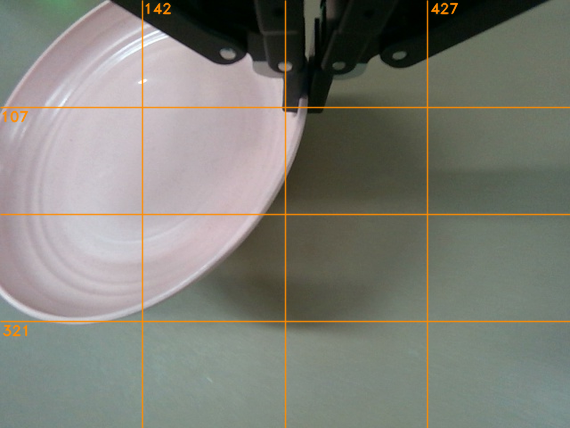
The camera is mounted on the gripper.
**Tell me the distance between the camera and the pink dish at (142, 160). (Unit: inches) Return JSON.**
{"estimate_in": 7.1}

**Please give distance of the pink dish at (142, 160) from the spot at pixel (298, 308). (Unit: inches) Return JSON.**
{"estimate_in": 5.6}

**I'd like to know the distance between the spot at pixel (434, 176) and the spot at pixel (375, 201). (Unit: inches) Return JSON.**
{"estimate_in": 1.9}

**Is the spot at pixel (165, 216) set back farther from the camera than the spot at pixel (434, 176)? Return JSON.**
{"estimate": false}

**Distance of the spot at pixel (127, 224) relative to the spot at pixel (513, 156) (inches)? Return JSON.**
{"estimate_in": 10.2}

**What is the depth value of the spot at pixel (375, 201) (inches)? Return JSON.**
{"estimate_in": 10.3}

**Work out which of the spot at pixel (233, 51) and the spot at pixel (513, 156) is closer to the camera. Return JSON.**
{"estimate": "spot at pixel (233, 51)"}

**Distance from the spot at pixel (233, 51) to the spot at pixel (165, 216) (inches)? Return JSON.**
{"estimate_in": 3.4}

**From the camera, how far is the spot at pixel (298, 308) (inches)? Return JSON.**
{"estimate_in": 9.6}

